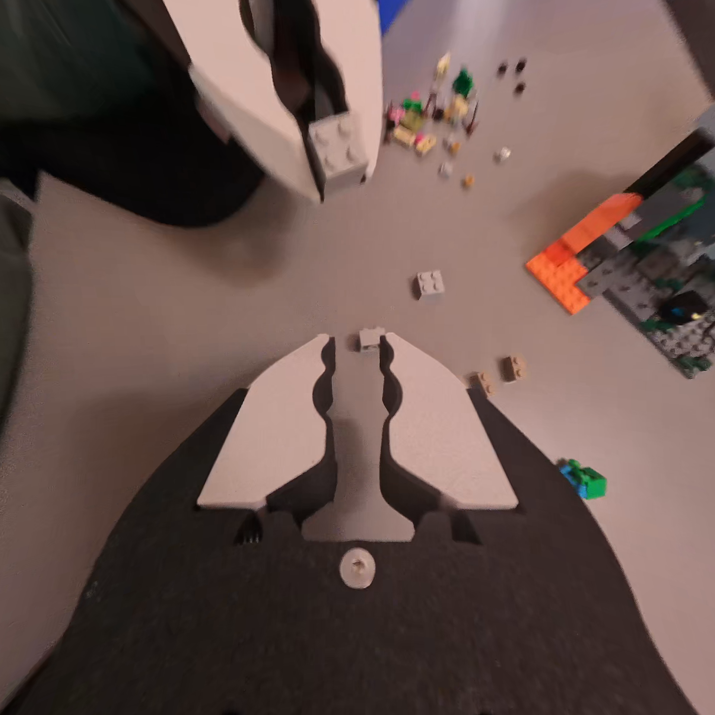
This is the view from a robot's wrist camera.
Which would the camera see as farther away: the small grey brick at (370, 340) or pixel (165, 482)?
The small grey brick at (370, 340).
How much distance separates the camera from pixel (145, 18)?
9.7 centimetres.
How do pixel (615, 285) and pixel (655, 541) compare, which is closer to the camera?
Pixel (655, 541).
